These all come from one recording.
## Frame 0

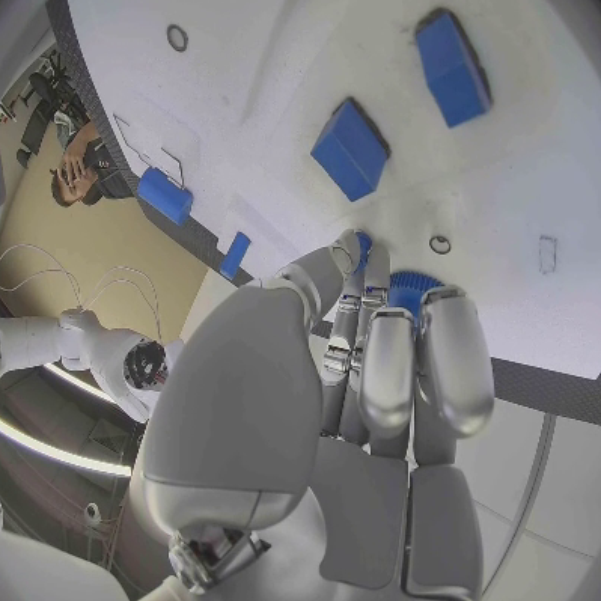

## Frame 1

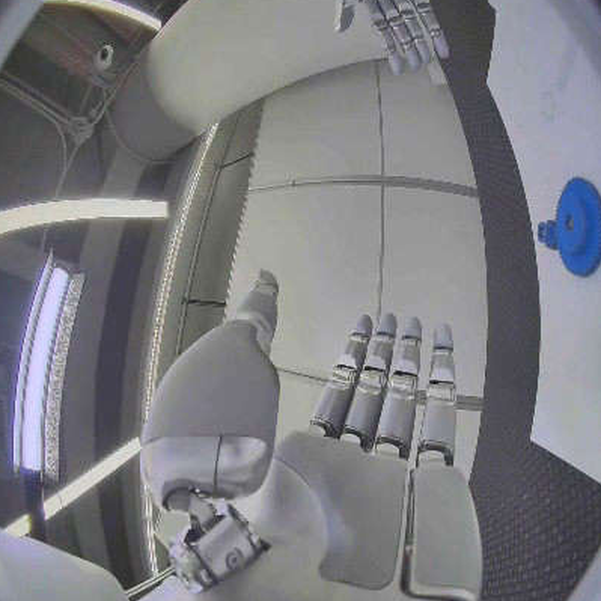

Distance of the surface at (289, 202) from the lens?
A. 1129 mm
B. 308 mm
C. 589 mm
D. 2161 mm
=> A. 1129 mm
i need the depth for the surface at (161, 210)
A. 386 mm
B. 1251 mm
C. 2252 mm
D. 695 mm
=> B. 1251 mm
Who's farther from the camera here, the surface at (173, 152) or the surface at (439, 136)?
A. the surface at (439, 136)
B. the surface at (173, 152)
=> B. the surface at (173, 152)
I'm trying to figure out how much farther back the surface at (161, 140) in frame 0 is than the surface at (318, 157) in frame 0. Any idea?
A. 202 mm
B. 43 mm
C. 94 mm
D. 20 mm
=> B. 43 mm
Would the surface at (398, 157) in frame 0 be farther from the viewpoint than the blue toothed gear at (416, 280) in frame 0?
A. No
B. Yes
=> A. No
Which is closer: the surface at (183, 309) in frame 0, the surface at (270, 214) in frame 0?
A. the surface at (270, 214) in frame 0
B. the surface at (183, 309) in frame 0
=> A. the surface at (270, 214) in frame 0
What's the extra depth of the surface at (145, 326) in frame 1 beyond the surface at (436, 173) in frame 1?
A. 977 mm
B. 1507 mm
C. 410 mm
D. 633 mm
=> C. 410 mm
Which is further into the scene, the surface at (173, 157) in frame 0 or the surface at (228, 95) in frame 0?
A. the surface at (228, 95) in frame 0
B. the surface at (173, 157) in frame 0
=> B. the surface at (173, 157) in frame 0
